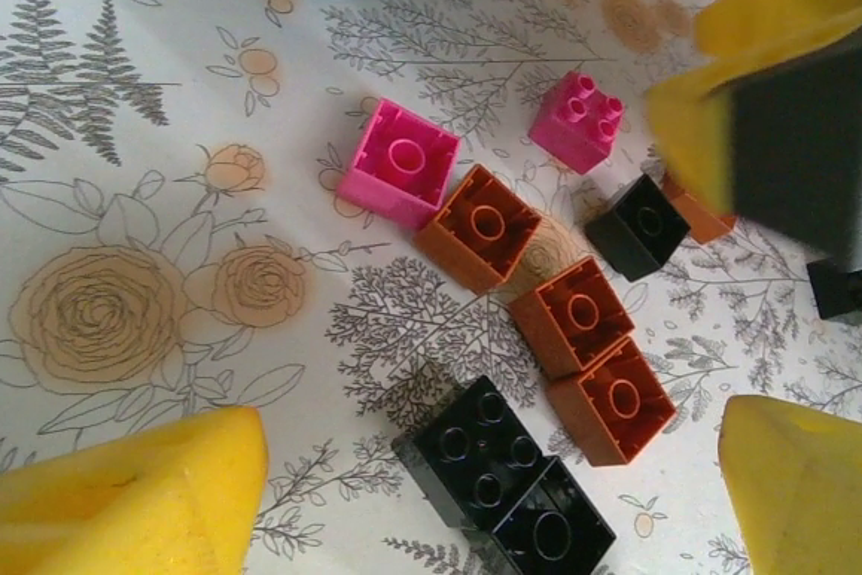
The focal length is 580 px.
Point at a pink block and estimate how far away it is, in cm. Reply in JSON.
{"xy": [398, 172], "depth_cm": 19.2}
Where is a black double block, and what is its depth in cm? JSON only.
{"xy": [517, 504], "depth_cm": 16.3}
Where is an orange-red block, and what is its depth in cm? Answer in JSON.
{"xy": [478, 239], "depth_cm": 19.7}
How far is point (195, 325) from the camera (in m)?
0.165
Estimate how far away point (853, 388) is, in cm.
29.6
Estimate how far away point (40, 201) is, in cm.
15.9
